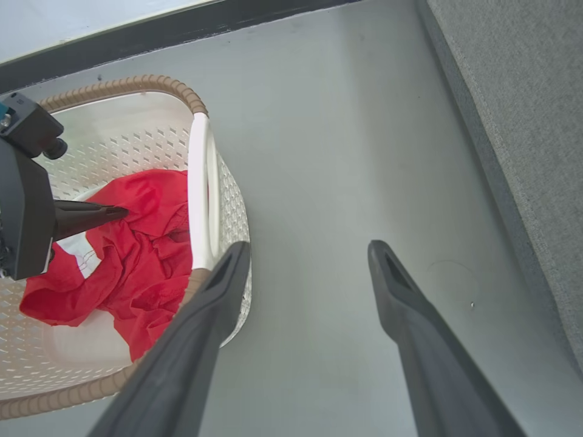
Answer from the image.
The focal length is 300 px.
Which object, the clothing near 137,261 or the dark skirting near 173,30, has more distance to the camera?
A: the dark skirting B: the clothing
A
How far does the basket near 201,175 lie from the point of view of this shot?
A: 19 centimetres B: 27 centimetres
A
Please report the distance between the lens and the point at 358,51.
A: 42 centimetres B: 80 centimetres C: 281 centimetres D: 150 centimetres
A
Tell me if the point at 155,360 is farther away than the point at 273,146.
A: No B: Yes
A
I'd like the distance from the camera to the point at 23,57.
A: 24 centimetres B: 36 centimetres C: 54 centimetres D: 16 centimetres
C
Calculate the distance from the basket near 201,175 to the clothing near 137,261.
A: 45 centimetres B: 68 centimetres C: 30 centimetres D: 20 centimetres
D
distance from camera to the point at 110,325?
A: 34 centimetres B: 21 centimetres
A
